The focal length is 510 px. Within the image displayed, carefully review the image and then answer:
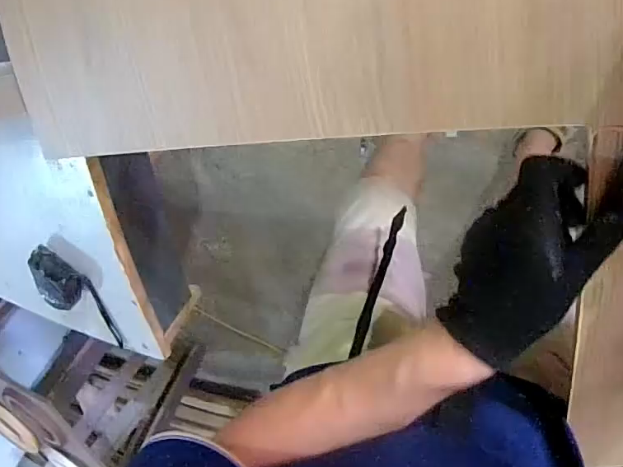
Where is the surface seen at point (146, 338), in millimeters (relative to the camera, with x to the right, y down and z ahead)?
(-217, 136, 622)

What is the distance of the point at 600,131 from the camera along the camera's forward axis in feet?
0.918

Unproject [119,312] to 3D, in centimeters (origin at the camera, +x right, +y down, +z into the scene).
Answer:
(-24.6, 10.2, 60.4)

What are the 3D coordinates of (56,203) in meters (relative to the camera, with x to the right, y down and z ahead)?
(-0.291, -0.023, 0.521)

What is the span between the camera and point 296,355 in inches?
22.86

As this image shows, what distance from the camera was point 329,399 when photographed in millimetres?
344

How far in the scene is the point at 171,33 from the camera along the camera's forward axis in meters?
0.336

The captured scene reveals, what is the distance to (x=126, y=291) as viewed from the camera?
0.570 m

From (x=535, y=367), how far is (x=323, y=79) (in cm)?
42.0

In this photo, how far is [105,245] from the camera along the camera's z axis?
0.532m

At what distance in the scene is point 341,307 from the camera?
602 millimetres

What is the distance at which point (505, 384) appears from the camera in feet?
1.700

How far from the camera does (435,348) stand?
323 mm
